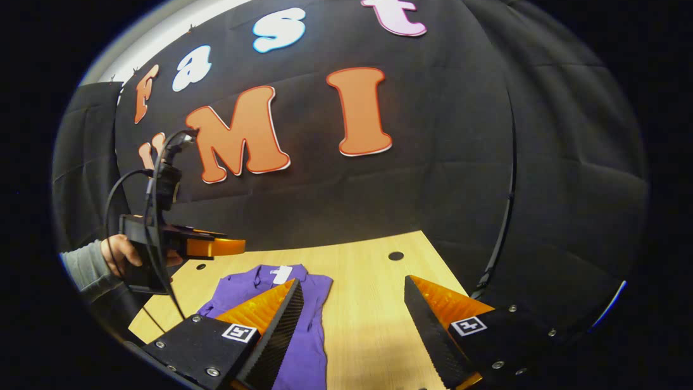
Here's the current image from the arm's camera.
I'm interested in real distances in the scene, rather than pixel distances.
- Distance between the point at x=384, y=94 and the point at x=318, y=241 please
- 65.7 cm
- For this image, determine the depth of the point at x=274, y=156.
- 60.2 cm
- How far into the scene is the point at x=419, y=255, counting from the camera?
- 63.7 cm
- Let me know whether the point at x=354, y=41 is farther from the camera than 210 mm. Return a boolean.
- True
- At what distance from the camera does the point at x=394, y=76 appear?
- 49.9 cm
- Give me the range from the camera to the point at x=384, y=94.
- 52.8 cm
